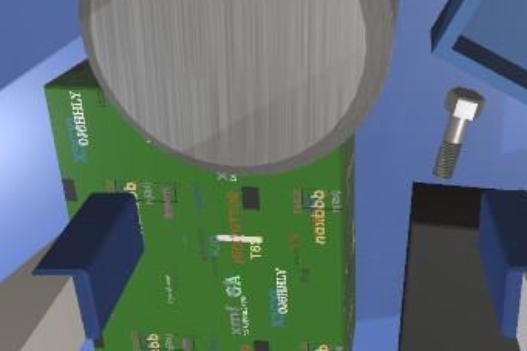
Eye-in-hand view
Question: What is the depth gap between the gripper fingertips and the bolt, along the approach direction only, in inches? Just the number.
Answer: 4.5

Question: In the wrist camera, up or down from the end effector centerline, how far is the box at (x=215, y=257), in inches? Just the number. Positive means down.
Answer: 2.9

Question: Is the gripper's aim off the bolt by no more than 1 inch? Write 1 for yes and 0 for no.
Answer: 0

Question: tcp to the box at (x=215, y=257) along the approach axis, how far
(Unit: inches) Just the number.
Answer: 3.4

